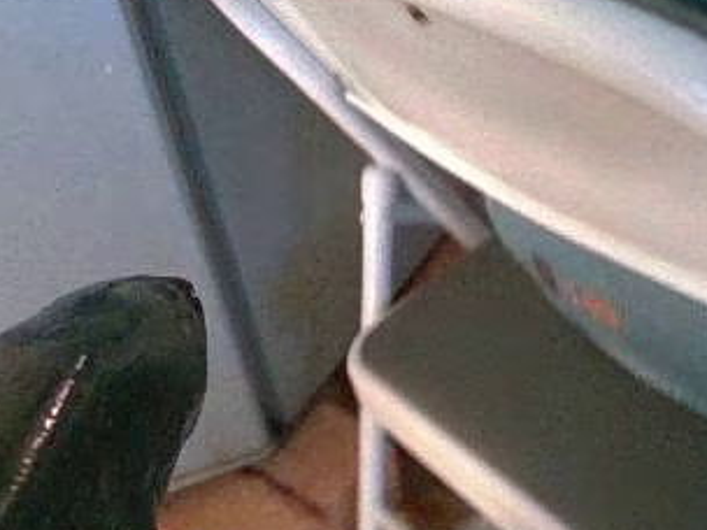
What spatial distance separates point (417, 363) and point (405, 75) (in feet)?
0.834

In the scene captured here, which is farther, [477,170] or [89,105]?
[89,105]

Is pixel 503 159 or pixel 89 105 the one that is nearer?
pixel 503 159

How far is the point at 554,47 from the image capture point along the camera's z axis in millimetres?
240

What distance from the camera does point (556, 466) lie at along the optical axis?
0.525 m

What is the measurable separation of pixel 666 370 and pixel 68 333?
1.616ft

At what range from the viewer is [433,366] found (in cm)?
59.2

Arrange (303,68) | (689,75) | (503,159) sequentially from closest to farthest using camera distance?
1. (689,75)
2. (503,159)
3. (303,68)

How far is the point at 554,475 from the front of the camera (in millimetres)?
520

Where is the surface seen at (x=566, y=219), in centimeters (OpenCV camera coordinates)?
(9.3, -2.0, 40.6)

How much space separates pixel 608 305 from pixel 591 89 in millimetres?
253

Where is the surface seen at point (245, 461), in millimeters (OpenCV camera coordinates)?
(-92, 170, 828)

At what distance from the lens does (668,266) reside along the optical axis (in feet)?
1.166

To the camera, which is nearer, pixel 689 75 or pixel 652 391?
pixel 689 75

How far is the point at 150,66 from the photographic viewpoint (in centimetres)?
60.5

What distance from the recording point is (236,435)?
0.815 meters

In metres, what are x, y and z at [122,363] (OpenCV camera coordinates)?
(-0.019, 0.008, 0.080)

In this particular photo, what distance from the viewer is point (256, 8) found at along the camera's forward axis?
0.486 m

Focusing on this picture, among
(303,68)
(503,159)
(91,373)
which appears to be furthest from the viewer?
(303,68)

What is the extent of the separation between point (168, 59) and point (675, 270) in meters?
0.386

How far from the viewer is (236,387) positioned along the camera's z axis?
78.9cm

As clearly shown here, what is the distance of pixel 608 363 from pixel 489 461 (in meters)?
0.096

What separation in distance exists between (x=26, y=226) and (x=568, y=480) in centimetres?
38.8
